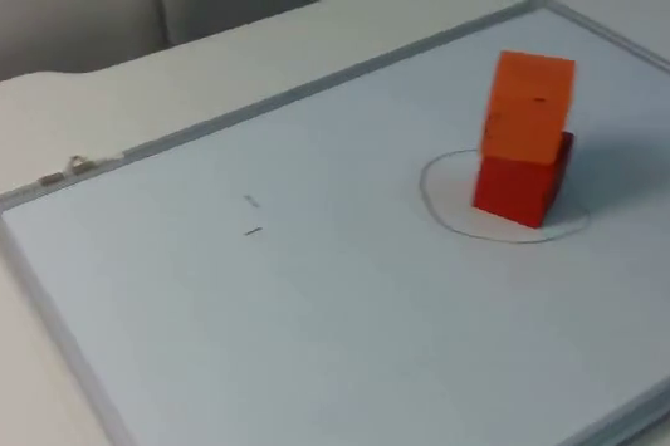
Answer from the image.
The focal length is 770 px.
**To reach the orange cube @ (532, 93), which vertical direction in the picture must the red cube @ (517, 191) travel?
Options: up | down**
up

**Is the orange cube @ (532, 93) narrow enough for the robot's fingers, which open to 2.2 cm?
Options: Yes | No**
No

